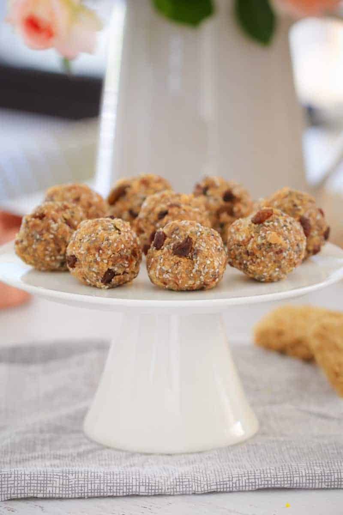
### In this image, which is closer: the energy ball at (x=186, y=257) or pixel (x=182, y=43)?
the energy ball at (x=186, y=257)

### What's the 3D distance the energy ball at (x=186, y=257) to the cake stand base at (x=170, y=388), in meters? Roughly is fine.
about 0.07 meters

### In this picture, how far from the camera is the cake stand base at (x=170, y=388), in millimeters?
about 543 millimeters

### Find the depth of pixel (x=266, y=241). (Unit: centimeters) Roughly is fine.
about 52 centimeters

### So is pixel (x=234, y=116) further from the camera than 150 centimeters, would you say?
no

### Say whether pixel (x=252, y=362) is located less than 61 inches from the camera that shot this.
yes

